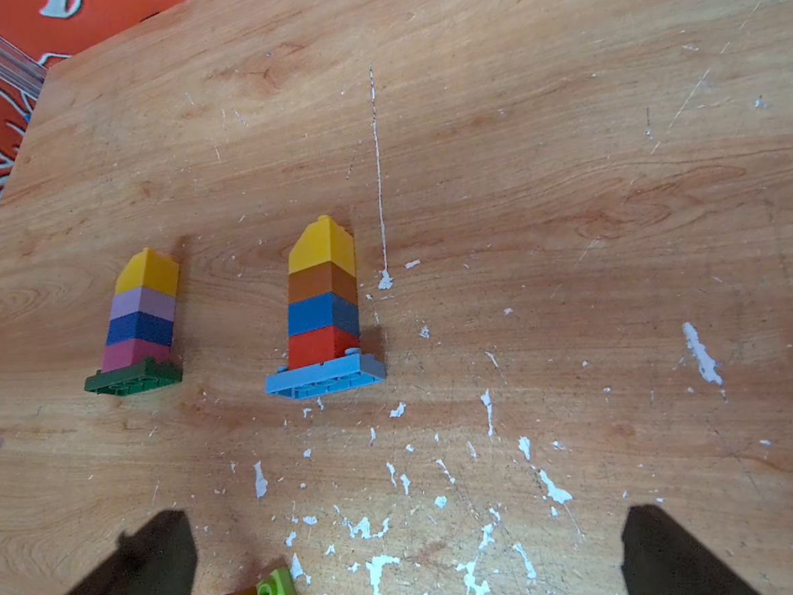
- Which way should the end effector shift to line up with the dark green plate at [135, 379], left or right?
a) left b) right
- a
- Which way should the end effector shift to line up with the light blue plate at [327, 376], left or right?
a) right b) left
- b
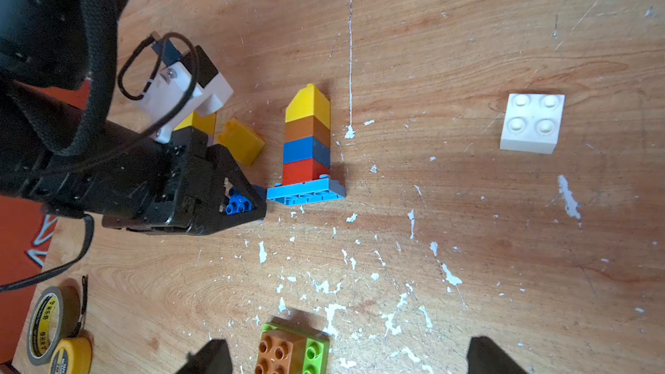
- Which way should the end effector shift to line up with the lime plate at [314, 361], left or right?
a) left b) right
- a
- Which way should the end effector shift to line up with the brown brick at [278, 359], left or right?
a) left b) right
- a
